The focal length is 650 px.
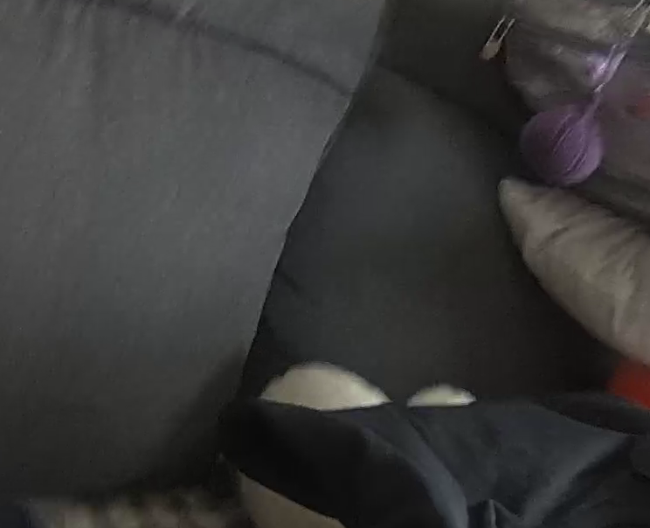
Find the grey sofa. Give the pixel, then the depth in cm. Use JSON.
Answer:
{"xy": [130, 198], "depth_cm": 32.3}

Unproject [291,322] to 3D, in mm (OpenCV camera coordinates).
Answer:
(-24, 40, 455)

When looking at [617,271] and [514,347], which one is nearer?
[617,271]

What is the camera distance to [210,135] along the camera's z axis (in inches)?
13.82

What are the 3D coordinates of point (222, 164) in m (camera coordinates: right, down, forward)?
(-0.057, -0.056, 0.358)

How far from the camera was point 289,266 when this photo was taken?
457mm

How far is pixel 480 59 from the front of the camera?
1.606 feet

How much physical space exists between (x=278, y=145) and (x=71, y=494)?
0.759 ft

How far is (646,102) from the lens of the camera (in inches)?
14.93

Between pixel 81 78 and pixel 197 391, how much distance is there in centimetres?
18.7

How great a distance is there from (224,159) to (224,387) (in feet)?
0.442

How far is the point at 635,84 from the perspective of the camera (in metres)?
0.378

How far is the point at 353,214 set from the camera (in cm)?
46.4

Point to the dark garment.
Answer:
[504, 453]

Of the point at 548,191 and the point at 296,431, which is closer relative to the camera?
the point at 296,431

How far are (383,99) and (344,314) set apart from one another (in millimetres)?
158

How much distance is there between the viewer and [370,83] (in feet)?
1.506

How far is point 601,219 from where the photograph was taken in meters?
0.501

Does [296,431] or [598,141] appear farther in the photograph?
[598,141]
